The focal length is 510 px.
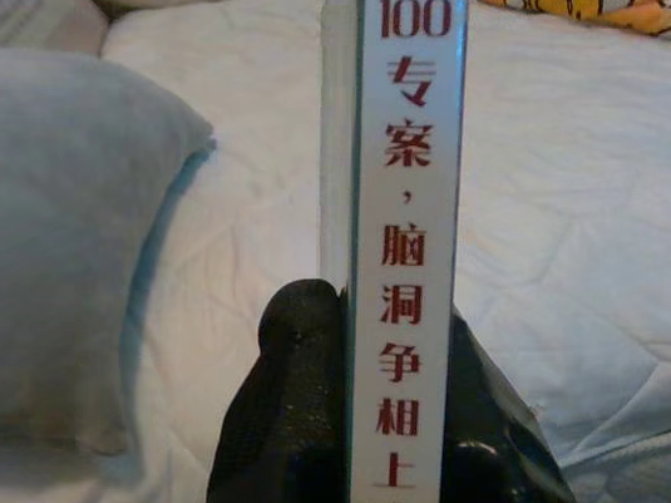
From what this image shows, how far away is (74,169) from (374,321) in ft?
1.142

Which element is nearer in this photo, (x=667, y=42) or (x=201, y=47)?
(x=667, y=42)

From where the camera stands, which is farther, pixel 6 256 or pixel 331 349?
pixel 6 256

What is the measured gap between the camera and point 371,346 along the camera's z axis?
60mm

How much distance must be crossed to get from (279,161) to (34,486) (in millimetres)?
364

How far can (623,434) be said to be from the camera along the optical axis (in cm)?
36.0

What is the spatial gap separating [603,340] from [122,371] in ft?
1.120

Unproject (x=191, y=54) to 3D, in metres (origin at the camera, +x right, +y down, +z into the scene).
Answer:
(-0.236, -0.321, 0.842)

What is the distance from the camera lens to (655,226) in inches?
16.69

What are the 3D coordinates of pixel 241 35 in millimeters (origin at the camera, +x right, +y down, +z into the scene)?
(-161, -366, 881)

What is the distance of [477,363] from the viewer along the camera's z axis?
7.2 centimetres

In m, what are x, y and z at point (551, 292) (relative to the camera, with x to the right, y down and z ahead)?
(0.160, 0.032, 0.384)

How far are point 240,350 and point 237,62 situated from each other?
0.571 metres

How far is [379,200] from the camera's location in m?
0.061

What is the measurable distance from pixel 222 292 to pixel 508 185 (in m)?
0.277

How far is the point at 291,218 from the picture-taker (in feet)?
1.537

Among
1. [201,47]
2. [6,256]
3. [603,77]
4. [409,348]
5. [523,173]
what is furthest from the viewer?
[201,47]

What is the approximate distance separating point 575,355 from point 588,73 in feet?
1.417

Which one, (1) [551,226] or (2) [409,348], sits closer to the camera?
(2) [409,348]

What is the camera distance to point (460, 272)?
402 mm

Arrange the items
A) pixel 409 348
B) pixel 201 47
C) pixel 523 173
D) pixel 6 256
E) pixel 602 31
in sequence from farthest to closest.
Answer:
pixel 201 47, pixel 602 31, pixel 523 173, pixel 6 256, pixel 409 348

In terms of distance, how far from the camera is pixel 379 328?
2.37 inches

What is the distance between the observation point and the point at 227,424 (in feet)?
0.215
